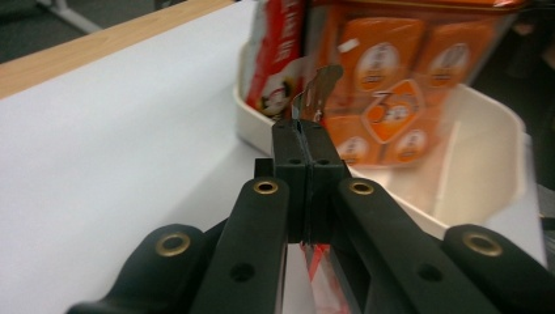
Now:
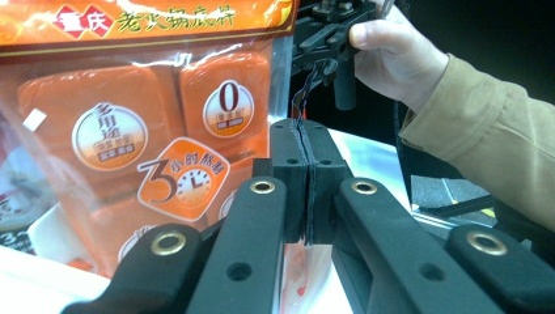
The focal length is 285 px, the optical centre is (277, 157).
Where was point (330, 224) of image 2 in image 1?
on the gripper
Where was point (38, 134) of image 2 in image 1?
[343, 55]
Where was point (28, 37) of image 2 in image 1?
out of view
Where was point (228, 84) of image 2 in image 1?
[460, 46]
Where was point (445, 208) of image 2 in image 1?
hidden
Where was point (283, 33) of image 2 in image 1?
[517, 10]
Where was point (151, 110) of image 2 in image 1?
[405, 54]
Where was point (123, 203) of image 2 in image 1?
[353, 116]
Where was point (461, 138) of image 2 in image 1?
out of view
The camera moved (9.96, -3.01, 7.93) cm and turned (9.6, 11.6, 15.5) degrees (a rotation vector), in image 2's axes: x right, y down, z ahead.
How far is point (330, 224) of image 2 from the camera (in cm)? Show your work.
Same point in image 1: it moves with the camera, so can't triangulate
Depth ≈ 9.1 cm
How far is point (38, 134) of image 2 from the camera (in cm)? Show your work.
Same point in image 1: (343, 55)
Lens distortion: small
Without the rotation = (343, 55) rotated by (-9.6, -11.6, -15.5) degrees = (262, 102)
Shift in x = 262 - 38 = 224 px
Pixels from centre = 262 - 277 = -15 px
Depth = (focal length * move right - pixels from centre * move ahead) / shift = (285 * 9.96 - (-15) * 7.93) / 224 = (2838.6 - (-118.95)) / 224 = 2957.55 / 224 = 13.2 cm
